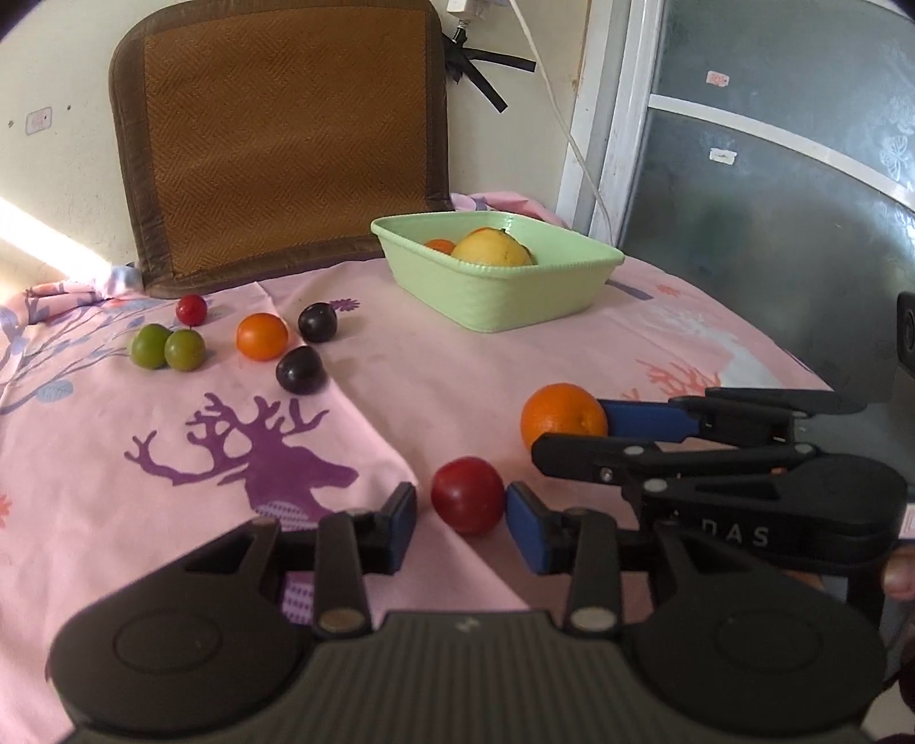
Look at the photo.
The real width of the red plum at column 467, row 494 is roughly 0.026 m.
The red plum at column 467, row 494 sits 0.144 m from the camera.
